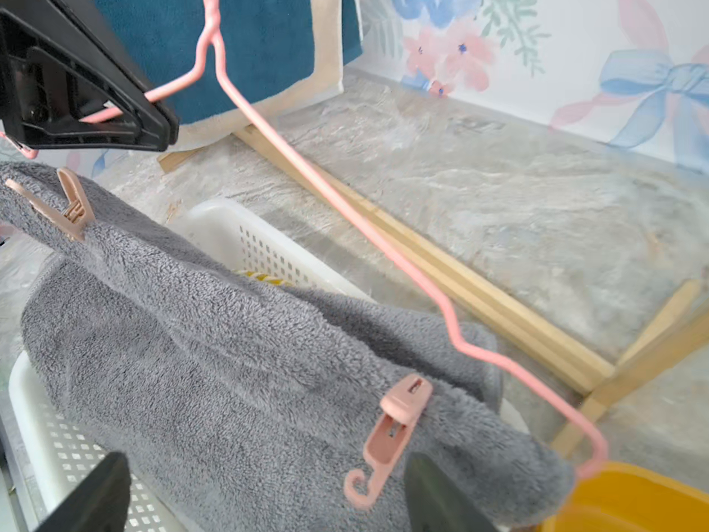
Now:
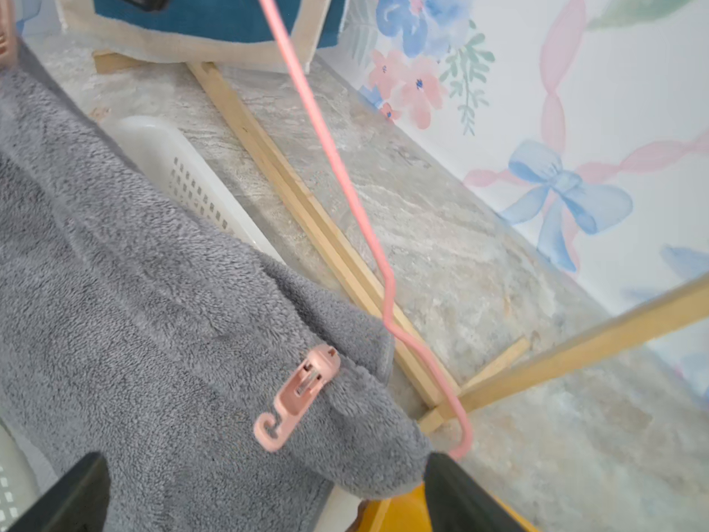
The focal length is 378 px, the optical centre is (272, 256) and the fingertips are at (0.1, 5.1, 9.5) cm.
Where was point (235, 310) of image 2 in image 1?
[312, 365]
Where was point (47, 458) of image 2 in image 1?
[202, 528]
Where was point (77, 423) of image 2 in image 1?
[214, 494]
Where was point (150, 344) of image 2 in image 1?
[255, 409]
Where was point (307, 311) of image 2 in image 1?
[391, 339]
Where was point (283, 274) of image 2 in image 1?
[357, 310]
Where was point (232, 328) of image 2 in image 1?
[319, 379]
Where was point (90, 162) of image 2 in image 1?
[161, 276]
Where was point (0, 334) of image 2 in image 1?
[138, 430]
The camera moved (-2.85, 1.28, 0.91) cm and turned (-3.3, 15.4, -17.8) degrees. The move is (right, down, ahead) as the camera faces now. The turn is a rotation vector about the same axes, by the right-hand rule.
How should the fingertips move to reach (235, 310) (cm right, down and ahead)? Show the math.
In image 1: (312, 365)
Lens distortion: small
With the camera's turn undone = (312, 365) rotated by (3.3, -15.4, 17.8) degrees = (179, 335)
Shift in x = 179 - 235 = -56 px
Pixels from centre = 179 - 272 = -93 px
Depth = (focal length * move right - pixels from centre * move ahead) / shift = (378 * (-2.85) - (-93) * 0.91) / (-56) = (-1077.3 - (-84.63)) / (-56) = -992.67 / (-56) = 17.7 cm
Right of the camera: about -1.7 cm
Down from the camera: about 2.3 cm
From the fingertips = (right, down, depth) - fingertips = (-1.7, 2.3, 17.7) - (0.1, 5.1, 9.5) = (-1.8, -2.8, 8.2) cm
Between the fingers? no
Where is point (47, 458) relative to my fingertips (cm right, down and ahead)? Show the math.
In image 1: (202, 528)
Lens distortion: small, but non-square pixels can throw off triangulation
Depth by eye: about 25.6 cm
Right of the camera: about -15.2 cm
Down from the camera: about 12.7 cm
From the fingertips = (right, down, depth) - fingertips = (-15.2, 12.7, 25.6) - (0.1, 5.1, 9.5) = (-15.3, 7.6, 16.1) cm
Between the fingers? no
